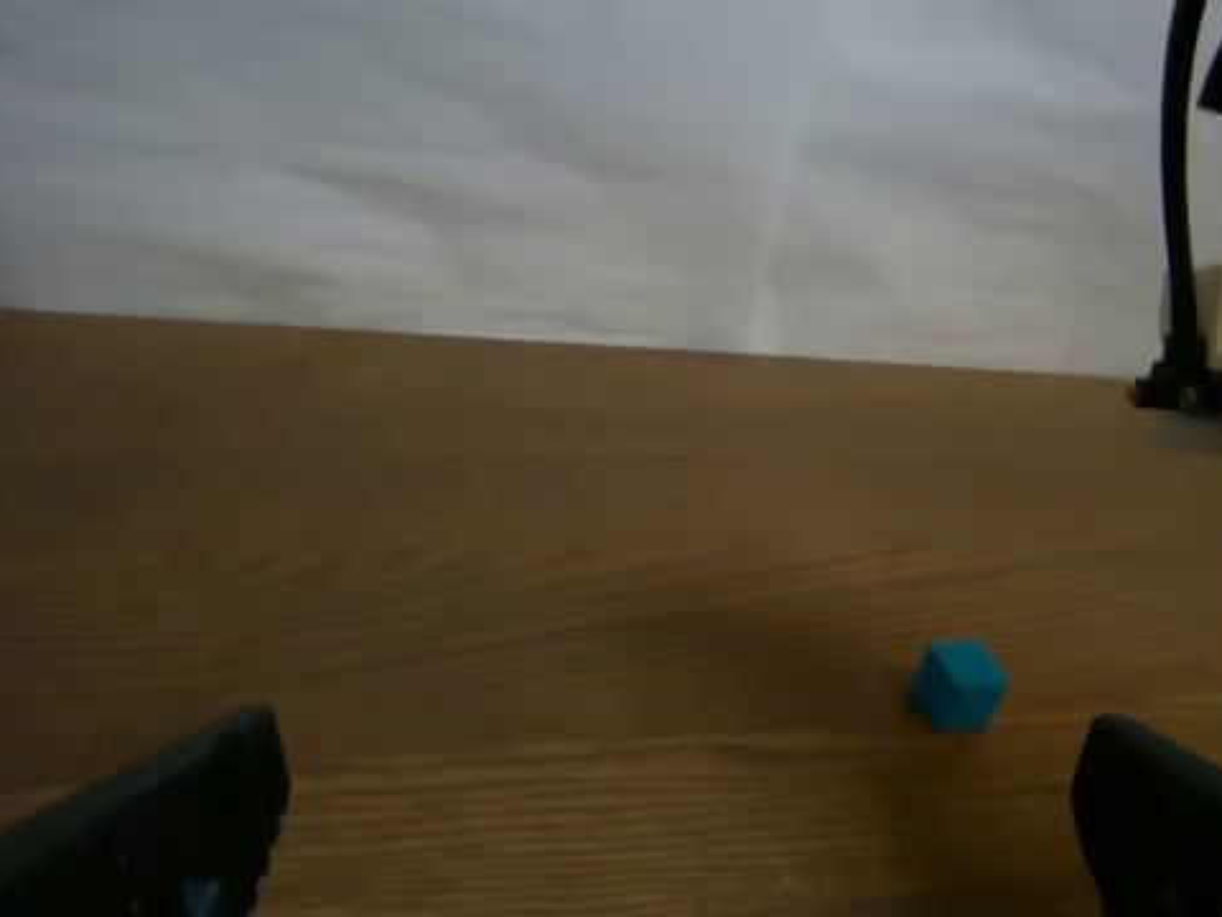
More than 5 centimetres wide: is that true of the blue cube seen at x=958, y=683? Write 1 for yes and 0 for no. 0
